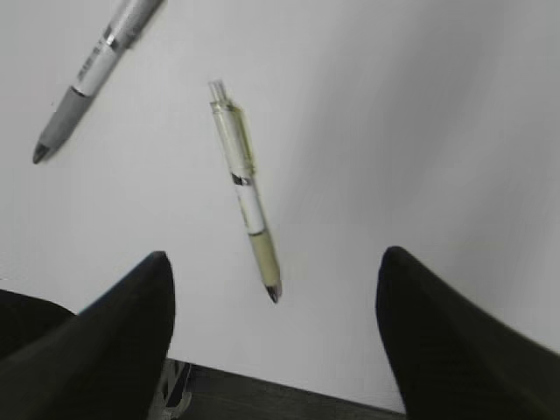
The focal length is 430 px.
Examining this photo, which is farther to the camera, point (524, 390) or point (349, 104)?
point (349, 104)

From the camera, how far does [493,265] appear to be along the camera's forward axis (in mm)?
287

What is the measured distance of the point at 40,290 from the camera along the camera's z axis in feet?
0.960

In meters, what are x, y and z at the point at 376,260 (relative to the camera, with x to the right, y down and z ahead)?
(0.063, 0.044, 0.285)

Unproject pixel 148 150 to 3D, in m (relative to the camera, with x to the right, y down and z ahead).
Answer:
(-0.080, -0.026, 0.257)

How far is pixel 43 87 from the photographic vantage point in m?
0.243

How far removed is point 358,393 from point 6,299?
0.260 metres

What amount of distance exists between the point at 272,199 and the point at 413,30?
125mm

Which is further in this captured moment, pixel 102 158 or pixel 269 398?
pixel 269 398

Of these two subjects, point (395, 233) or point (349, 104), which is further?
point (395, 233)

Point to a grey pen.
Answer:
(92, 74)

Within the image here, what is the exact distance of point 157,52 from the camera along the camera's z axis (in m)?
0.238

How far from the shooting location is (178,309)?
29.8 centimetres

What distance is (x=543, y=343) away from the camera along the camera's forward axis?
12.25 inches

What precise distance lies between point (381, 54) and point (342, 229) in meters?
0.108

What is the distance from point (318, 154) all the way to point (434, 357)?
0.597 ft

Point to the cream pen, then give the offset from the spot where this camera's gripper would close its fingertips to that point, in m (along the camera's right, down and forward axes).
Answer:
(245, 188), offset (-0.021, -0.028, 0.137)

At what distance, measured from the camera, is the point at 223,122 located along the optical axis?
24.4 cm

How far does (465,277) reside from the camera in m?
0.290
